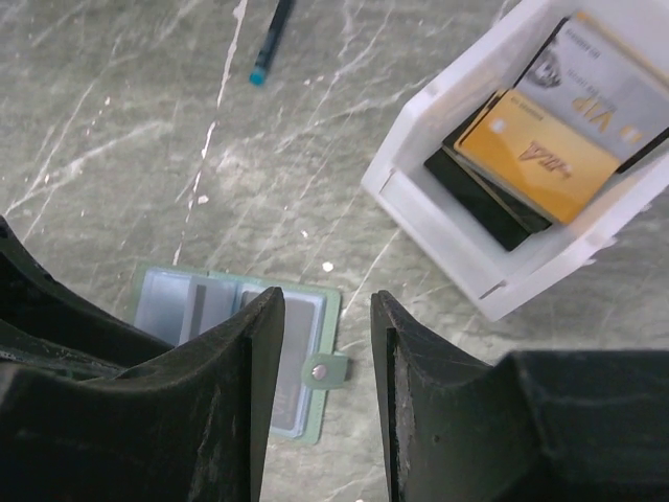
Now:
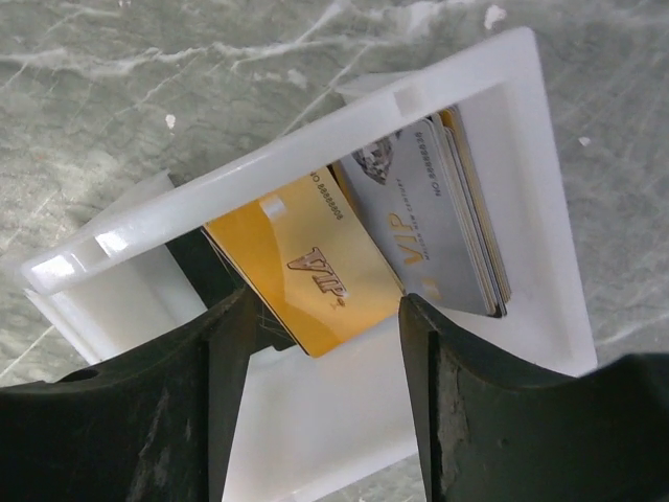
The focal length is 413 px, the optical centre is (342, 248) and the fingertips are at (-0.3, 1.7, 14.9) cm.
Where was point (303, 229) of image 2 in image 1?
[520, 133]
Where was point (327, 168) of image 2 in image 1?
[518, 95]
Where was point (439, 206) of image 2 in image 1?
[603, 62]
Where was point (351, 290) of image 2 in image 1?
[571, 163]
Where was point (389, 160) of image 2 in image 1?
[557, 63]
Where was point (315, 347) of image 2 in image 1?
[564, 213]
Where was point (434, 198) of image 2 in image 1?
[597, 60]
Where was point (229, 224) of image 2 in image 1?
[472, 142]
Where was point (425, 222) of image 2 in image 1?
[599, 81]
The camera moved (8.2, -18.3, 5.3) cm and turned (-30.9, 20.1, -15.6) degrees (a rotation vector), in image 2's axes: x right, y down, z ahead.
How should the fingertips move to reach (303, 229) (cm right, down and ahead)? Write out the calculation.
In image 1: (520, 133)
Lens distortion: small
Without the rotation = (520, 133) rotated by (30.9, -20.1, 15.6) degrees = (456, -95)
Shift in y = -95 - 229 = -324 px
Pixels from centre = -95 - 248 = -343 px
Depth = (focal length × move down - pixels from centre × move ahead) / shift = (413 × (-18.3) - (-343) × 5.3) / (-324) = (-7557.9 - (-1817.9)) / (-324) = -5740 / (-324) = 17.7 cm
Right of the camera = (x - centre x) × depth / focal length = (303 - 342) × 17.7 / 413 = -1.7 cm
Down from the camera = (y - centre y) × depth / focal length = (229 - 248) × 17.7 / 413 = -0.8 cm
Offset = (right, down, depth) - fingertips = (-1.7, -0.8, 17.7) - (-0.3, 1.7, 14.9) = (-1.4, -2.5, 2.8) cm
Between the fingers? no
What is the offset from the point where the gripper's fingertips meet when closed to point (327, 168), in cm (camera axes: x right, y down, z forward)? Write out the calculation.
In image 1: (518, 95)
Lens distortion: small
Without the rotation = (518, 95) rotated by (30.9, -20.1, 15.6) degrees = (476, -154)
Shift in y = -154 - 168 = -322 px
Pixels from centre = -154 - 248 = -402 px
Depth = (focal length × move down - pixels from centre × move ahead) / shift = (413 × (-18.3) - (-402) × 5.3) / (-322) = (-7557.9 - (-2130.6)) / (-322) = -5427.3 / (-322) = 16.9 cm
Right of the camera = (x - centre x) × depth / focal length = (327 - 342) × 16.9 / 413 = -0.6 cm
Down from the camera = (y - centre y) × depth / focal length = (168 - 248) × 16.9 / 413 = -3.3 cm
Offset = (right, down, depth) - fingertips = (-0.6, -3.3, 16.9) - (-0.3, 1.7, 14.9) = (-0.3, -5.0, 2.0) cm
Between the fingers? no
